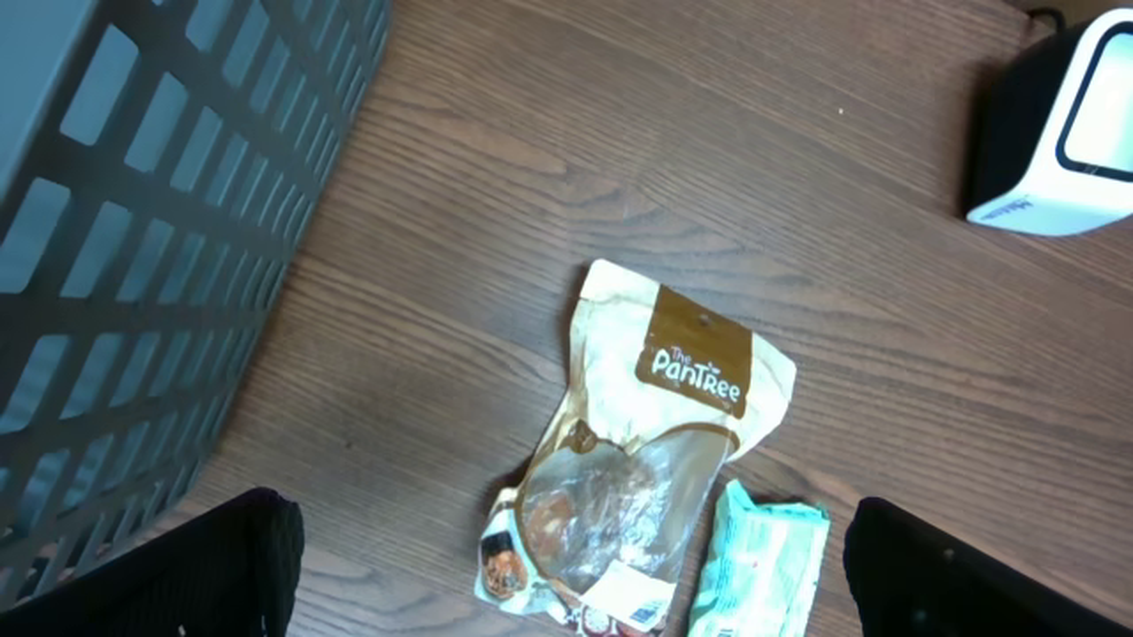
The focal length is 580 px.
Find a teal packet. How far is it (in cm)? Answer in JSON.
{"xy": [753, 600], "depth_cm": 35.9}
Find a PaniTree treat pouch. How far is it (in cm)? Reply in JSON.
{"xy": [678, 391], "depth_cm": 33.2}
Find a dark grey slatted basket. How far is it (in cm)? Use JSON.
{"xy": [183, 99], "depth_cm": 16.5}
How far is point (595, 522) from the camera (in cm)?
32.9
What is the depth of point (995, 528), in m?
0.409
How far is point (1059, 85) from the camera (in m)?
0.346
